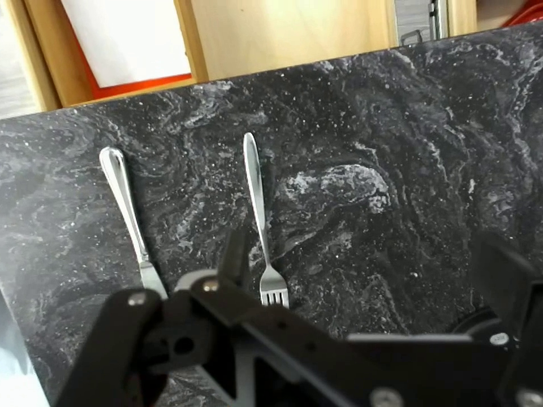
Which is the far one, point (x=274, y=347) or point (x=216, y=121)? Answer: Point (x=216, y=121) is further.
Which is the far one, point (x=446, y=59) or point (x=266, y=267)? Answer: Point (x=266, y=267) is further.
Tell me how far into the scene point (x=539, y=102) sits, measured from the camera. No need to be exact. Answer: Point (x=539, y=102) sits about 0.34 m away.
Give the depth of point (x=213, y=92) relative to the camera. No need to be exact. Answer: I'd say 0.36 m.
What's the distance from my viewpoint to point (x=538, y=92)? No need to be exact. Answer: Its depth is about 0.34 m.
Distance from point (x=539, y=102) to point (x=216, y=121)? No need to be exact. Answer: Around 0.28 m, point to point.
